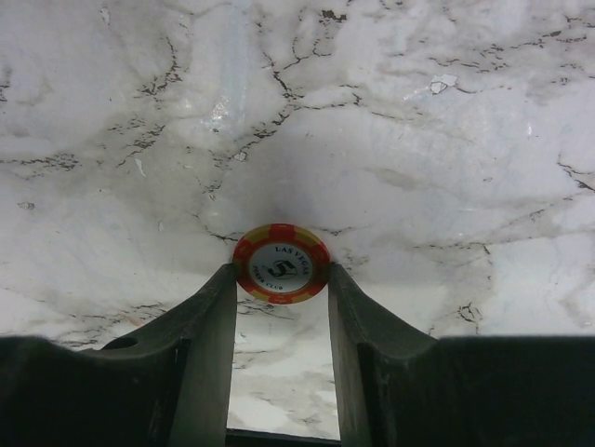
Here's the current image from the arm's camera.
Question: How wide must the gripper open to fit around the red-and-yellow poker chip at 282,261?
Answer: about 3.8 centimetres

